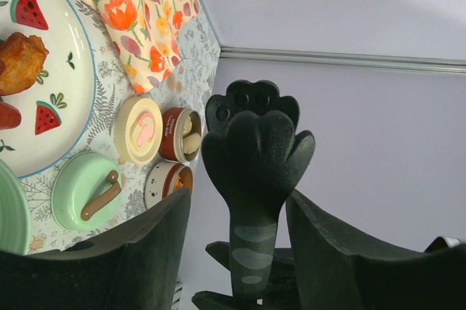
1. Is a small rightward camera yaw a good way to centre the green lid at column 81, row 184?
no
2. On a round trip from its current spot to the green lid and back, does the gripper's outbound leg head left in the camera view?
yes
